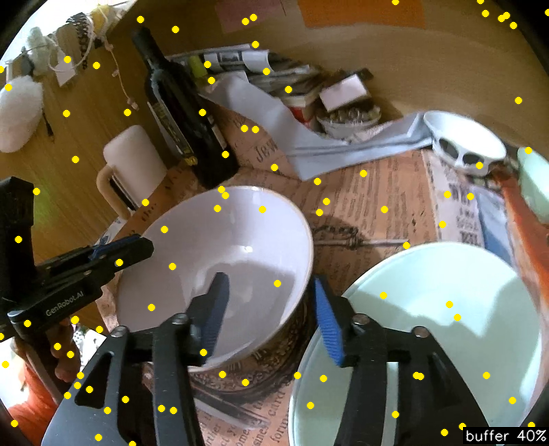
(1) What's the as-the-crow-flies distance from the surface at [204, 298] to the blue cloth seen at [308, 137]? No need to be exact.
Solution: About 28 centimeters, straight-line.
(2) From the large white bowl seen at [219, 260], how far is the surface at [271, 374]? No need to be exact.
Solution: About 11 centimeters apart.
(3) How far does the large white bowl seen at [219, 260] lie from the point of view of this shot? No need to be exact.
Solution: Looks like 20 centimeters.
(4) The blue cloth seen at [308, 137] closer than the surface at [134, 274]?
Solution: No
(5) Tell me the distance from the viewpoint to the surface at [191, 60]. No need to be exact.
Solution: The depth is 24 centimeters.
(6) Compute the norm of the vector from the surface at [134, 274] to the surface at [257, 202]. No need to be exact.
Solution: It comes to 13 centimeters.
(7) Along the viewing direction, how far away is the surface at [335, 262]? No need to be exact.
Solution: Close to 17 centimeters.
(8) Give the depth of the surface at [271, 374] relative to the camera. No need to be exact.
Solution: The camera is 12 centimeters from the surface at [271, 374].
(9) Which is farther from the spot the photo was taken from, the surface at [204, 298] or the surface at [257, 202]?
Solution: I think the surface at [257, 202].
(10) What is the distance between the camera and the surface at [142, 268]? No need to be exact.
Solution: Somewhere near 17 centimeters.
